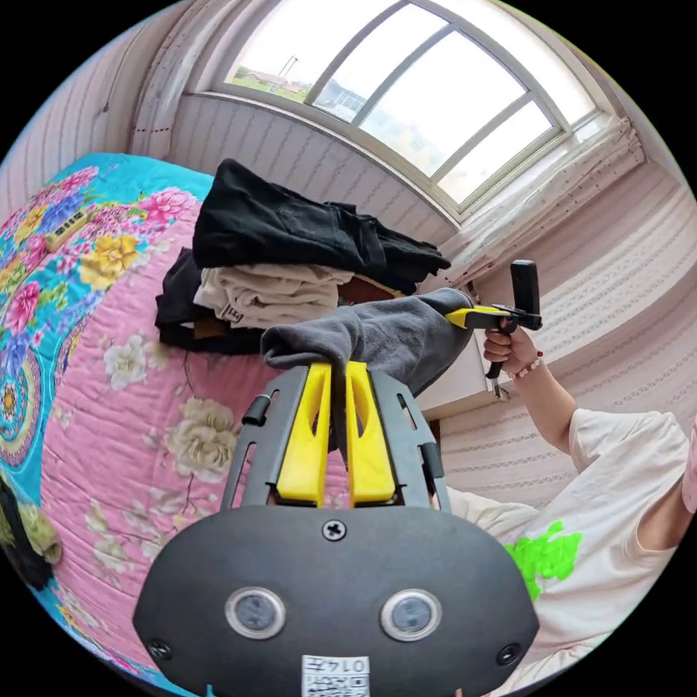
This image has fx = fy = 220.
### Of the spot at pixel (283,494) and the spot at pixel (433,182), which sits deeper in the scene?
spot at pixel (433,182)

### depth of the spot at pixel (514,399)
(in mm) Leave out the unit.
1136

### please estimate depth for the spot at pixel (508,221)
(in mm) Leave out the unit.
1081

### Please tell me the depth of the spot at pixel (268,254) as seen from the camera. (in mm) Leave out the unit.
315

### Quick one: depth of the spot at pixel (407,279)? (in mm) Leave out the unit.
649

